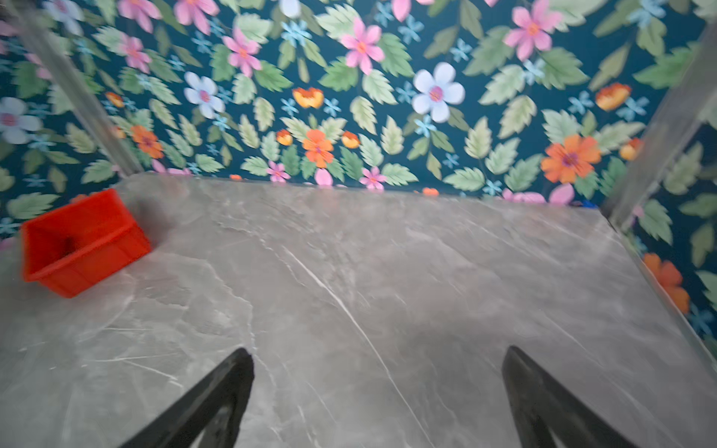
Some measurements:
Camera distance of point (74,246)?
~0.483 m
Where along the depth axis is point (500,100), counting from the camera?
~0.434 m
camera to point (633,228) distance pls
~0.448 m
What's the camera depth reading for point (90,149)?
~0.648 m
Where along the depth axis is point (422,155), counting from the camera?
~0.523 m
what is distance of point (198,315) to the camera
~0.354 m
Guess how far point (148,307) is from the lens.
~0.371 m
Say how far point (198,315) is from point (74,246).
~0.358 m
